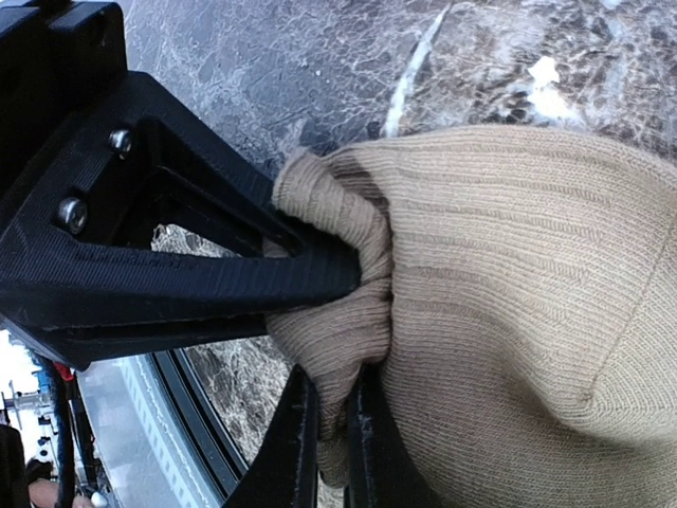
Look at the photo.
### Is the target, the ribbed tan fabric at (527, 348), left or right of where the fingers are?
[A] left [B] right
[B]

